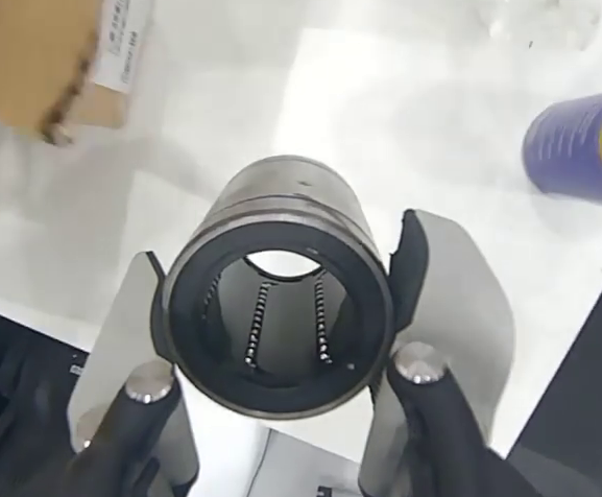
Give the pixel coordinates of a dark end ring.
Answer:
(280, 311)

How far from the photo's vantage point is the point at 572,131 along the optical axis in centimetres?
27.8

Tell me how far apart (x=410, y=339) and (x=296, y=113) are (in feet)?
0.899

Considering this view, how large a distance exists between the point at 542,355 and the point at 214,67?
311 mm

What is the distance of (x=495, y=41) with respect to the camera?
1.077ft

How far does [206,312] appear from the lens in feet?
0.346

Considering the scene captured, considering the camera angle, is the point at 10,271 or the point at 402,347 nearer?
the point at 402,347

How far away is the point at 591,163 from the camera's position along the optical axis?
255 millimetres

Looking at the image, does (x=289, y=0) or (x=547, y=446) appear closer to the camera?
(x=289, y=0)

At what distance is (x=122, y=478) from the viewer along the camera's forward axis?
74 mm

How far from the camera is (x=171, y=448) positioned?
89 mm

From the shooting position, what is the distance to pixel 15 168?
362 mm

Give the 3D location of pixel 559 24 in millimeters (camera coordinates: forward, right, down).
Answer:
(324, 169, -147)

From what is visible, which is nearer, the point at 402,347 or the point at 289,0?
the point at 402,347

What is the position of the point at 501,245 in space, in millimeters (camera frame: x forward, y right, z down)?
(349, 138, -1)

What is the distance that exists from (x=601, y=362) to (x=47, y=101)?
103.2 centimetres

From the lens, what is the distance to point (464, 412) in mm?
82

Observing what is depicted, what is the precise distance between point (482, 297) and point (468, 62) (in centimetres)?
27.7
